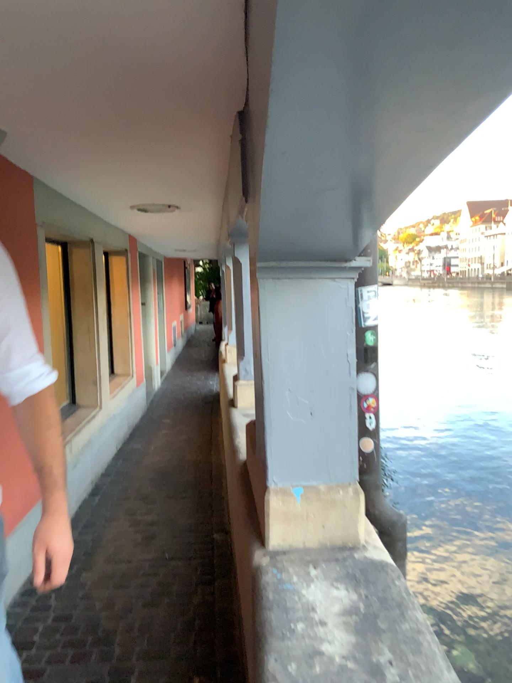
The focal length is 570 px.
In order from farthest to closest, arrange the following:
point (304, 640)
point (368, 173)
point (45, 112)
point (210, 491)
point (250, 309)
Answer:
point (210, 491), point (45, 112), point (250, 309), point (304, 640), point (368, 173)

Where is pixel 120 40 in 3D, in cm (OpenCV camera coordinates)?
(-32, -70, 134)

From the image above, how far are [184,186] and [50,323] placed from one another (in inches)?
67.0

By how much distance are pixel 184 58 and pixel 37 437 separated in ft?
3.33

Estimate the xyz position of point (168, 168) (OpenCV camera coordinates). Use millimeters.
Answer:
(-471, -899, 3066)

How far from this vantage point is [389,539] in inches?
77.6

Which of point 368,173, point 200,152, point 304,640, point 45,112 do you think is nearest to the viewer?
point 368,173

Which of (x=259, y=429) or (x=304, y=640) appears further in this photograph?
(x=259, y=429)

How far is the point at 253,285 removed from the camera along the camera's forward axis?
5.57 ft

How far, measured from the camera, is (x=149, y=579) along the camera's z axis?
2.85 meters

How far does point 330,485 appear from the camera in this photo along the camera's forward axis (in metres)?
1.76

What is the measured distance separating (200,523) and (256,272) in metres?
2.31

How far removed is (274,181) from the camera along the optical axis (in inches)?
38.1

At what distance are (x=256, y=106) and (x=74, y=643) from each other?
2283 millimetres

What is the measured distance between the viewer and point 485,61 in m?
0.59

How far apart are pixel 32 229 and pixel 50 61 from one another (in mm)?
1659

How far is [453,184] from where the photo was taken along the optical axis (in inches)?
40.5

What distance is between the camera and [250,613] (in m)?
1.44

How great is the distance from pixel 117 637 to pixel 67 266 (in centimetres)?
302

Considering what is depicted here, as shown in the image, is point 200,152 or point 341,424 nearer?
point 341,424

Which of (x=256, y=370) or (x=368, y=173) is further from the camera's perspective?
(x=256, y=370)

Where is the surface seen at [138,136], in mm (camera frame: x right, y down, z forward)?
(-483, -823, 2352)

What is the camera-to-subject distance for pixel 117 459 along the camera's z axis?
4.72 metres
